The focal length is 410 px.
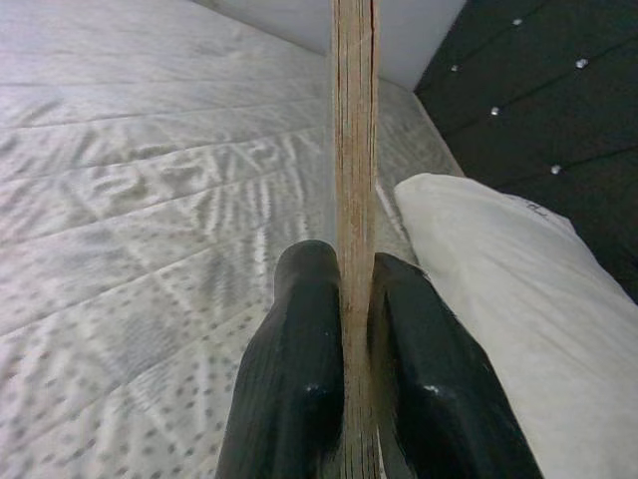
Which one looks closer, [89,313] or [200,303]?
[89,313]

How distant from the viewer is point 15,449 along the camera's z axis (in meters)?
0.306

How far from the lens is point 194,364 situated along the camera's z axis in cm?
40.8

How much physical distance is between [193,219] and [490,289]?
0.408 m

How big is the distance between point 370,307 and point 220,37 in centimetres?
109.3

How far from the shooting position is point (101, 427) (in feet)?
1.105

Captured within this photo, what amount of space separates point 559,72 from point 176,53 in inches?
32.04

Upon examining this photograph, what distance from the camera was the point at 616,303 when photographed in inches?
21.11

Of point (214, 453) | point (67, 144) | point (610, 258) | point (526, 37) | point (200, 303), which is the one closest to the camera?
point (214, 453)

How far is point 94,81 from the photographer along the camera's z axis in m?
0.663

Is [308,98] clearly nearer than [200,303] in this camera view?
No

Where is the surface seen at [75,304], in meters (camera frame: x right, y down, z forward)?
(-0.244, 0.065, 0.398)

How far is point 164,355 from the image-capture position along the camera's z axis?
1.316 ft

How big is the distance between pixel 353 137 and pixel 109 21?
960 millimetres

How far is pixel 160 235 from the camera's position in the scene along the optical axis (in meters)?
0.503

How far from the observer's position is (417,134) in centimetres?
111.6

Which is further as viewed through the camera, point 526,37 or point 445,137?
point 445,137

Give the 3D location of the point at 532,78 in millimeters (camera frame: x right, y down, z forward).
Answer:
(477, -366, 923)

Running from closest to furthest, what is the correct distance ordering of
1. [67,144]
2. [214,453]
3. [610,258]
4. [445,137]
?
1. [214,453]
2. [67,144]
3. [610,258]
4. [445,137]

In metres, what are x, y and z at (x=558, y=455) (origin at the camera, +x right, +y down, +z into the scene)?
(0.233, 0.214, 0.403)

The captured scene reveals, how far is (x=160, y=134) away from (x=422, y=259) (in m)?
0.467

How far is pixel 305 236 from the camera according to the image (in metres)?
0.623

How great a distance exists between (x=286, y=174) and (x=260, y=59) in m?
0.459
